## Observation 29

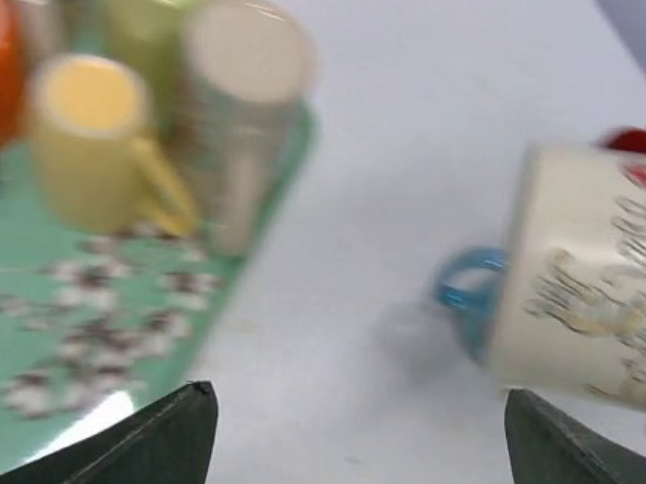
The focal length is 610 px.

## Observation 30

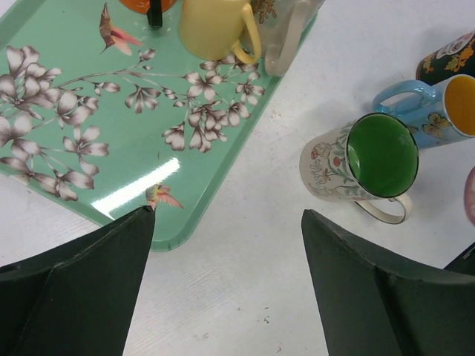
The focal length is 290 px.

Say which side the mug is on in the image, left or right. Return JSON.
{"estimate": "right"}
